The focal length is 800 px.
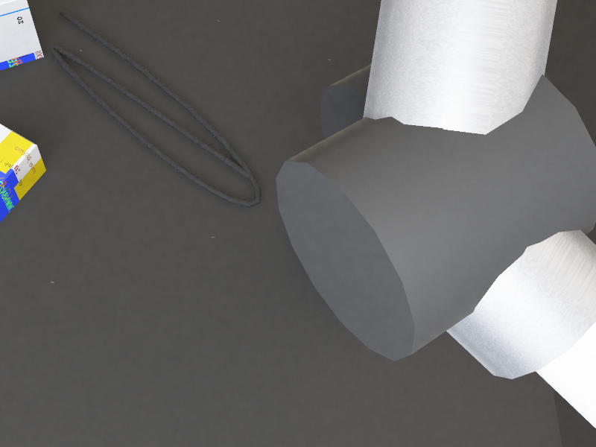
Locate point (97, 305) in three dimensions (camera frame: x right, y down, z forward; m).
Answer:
(-0.140, 0.057, 0.561)

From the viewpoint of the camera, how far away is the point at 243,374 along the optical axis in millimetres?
548

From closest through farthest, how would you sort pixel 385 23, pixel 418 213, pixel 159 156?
1. pixel 418 213
2. pixel 385 23
3. pixel 159 156

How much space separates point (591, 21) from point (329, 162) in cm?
160.2

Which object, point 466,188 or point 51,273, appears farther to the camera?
point 51,273

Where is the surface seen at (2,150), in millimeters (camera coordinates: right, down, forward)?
(-209, -52, 568)

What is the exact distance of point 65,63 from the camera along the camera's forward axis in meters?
0.646

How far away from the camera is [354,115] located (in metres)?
0.439

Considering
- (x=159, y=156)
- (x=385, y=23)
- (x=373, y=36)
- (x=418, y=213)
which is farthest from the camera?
(x=373, y=36)

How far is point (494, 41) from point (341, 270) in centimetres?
10.6

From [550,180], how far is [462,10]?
0.072 meters

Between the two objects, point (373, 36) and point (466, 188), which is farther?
point (373, 36)

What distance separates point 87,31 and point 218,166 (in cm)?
16.6

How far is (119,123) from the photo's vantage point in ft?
2.059

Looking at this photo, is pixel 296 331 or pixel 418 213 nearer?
pixel 418 213

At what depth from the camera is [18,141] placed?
22.54 inches

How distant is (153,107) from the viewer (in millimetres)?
634

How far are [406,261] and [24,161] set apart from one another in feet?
1.232

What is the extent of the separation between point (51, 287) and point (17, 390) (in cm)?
7.4

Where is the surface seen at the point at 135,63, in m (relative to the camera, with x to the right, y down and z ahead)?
(-0.132, -0.130, 0.652)

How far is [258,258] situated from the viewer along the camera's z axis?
23.17 inches

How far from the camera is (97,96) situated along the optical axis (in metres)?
0.634

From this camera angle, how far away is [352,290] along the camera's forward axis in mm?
323
